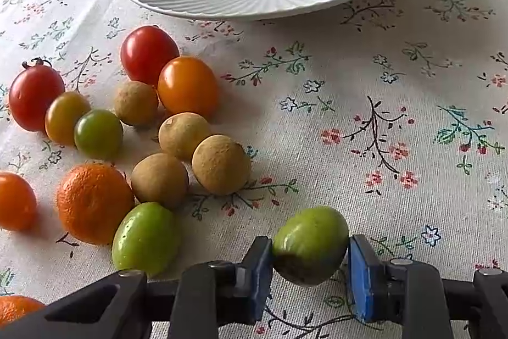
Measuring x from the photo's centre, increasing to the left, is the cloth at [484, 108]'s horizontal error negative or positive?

negative

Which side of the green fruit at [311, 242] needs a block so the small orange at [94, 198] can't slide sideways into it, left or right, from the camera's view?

left

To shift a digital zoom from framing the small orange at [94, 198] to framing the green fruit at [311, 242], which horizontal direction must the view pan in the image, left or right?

right

